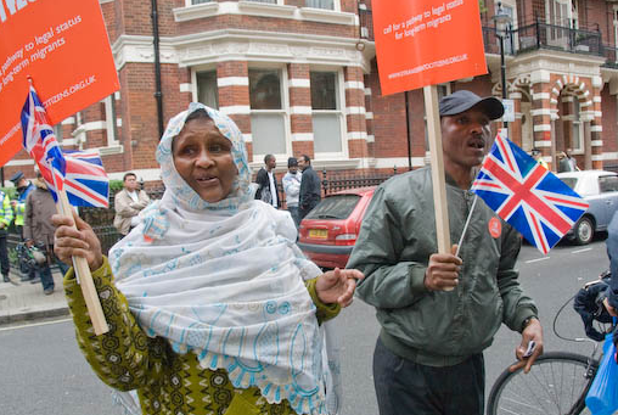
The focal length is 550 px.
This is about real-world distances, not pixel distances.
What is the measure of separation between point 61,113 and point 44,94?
11 cm

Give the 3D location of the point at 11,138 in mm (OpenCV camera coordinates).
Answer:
(-949, -221, 1769)

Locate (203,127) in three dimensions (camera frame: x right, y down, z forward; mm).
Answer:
(-351, -268, 1847)

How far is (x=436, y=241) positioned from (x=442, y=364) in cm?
47

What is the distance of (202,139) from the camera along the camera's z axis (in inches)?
72.3

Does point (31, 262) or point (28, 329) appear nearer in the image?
point (28, 329)

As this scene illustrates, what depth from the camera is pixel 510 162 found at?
227 cm

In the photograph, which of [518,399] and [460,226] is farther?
[518,399]

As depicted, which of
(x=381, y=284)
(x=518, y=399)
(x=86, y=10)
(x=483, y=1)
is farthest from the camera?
(x=483, y=1)

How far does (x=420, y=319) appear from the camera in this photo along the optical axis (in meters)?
2.06

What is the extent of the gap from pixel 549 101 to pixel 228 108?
11979 mm

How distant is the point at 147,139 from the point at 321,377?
41.4 feet

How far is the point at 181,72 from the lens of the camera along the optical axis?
13.9 metres

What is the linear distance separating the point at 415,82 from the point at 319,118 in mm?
13297

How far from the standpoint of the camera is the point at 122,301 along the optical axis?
5.16 feet

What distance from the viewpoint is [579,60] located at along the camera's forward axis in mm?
20008

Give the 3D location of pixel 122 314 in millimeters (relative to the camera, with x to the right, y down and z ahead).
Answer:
(-521, 299, 1533)

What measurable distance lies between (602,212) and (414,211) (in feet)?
38.3

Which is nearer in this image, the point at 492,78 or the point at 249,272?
the point at 249,272

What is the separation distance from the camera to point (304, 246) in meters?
9.30

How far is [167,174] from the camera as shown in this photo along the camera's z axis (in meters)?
1.87

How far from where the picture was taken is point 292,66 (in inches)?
567

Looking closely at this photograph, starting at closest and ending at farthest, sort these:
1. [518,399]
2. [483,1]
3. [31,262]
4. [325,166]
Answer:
[518,399], [31,262], [325,166], [483,1]
